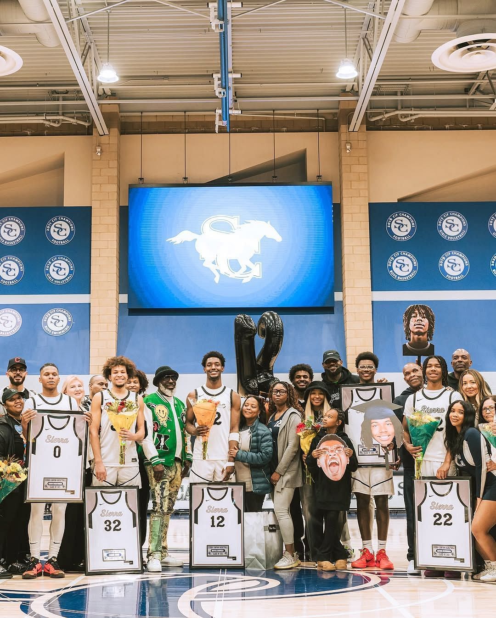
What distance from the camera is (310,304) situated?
40.3 ft

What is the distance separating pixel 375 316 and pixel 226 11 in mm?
5622

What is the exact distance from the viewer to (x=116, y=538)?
5.80 metres

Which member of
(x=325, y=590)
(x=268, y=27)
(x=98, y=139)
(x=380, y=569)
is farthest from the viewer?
(x=98, y=139)

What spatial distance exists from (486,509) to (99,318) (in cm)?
796

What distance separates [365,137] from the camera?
12.8 metres

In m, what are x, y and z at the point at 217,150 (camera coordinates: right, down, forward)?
(-0.53, -2.80, 12.98)

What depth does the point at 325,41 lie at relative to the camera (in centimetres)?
1114

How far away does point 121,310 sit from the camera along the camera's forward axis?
12438 mm

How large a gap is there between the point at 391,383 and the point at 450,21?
5236mm

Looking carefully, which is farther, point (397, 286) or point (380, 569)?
point (397, 286)

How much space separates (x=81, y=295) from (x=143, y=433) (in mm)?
6743

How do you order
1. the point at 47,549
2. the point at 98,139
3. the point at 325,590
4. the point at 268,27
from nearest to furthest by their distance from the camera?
1. the point at 325,590
2. the point at 47,549
3. the point at 268,27
4. the point at 98,139

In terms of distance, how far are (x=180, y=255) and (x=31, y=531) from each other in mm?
7016

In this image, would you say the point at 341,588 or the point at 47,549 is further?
the point at 47,549

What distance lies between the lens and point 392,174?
42.1 ft

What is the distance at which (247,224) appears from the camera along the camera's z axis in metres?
12.5

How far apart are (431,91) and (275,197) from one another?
3.29 m

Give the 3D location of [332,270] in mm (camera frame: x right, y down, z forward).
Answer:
(1424, -652, 12406)

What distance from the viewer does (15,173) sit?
511 inches

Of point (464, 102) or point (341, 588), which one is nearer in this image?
point (341, 588)

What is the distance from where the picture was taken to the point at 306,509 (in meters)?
6.23

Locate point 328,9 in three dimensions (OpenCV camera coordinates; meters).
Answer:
(1.11, -4.14, 10.16)
